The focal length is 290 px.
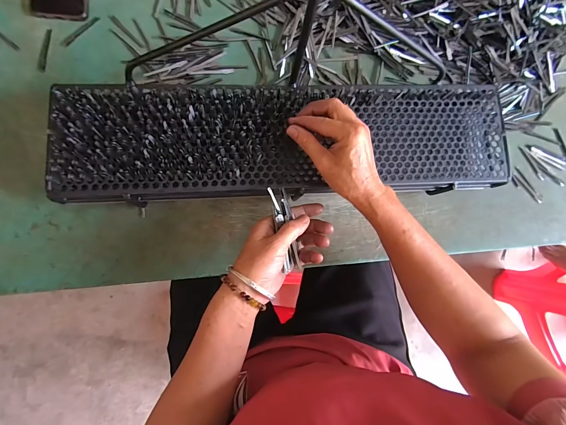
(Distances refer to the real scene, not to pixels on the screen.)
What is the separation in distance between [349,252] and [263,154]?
197 mm

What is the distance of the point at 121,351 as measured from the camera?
37.99 inches

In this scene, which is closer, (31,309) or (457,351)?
(457,351)

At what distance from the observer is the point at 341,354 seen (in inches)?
15.06

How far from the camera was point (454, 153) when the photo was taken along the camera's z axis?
0.41 m

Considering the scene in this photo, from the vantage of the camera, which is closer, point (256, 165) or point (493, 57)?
point (256, 165)

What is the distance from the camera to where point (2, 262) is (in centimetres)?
39.2

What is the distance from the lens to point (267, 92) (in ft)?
1.25

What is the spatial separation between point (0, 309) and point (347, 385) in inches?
45.82

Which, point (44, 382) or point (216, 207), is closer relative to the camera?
point (216, 207)

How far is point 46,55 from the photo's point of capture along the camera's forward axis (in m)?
0.43

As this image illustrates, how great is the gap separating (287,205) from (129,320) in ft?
2.93

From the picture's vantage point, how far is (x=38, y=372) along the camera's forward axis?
3.088 ft

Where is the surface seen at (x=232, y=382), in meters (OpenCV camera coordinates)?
(-0.054, 0.179, 0.310)

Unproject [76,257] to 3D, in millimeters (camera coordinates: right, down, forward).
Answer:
(-285, 62, 406)

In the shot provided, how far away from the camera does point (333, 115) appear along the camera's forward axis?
0.34 meters

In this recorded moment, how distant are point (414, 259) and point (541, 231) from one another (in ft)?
1.11

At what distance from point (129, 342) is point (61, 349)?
205 millimetres

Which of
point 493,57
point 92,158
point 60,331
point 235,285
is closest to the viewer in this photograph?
point 235,285

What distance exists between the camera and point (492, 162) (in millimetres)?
416

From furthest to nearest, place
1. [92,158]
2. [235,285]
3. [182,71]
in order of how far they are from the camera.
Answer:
[182,71]
[92,158]
[235,285]

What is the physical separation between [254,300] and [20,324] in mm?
1072

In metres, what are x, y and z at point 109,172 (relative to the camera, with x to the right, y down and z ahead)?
(-0.208, -0.048, 0.353)
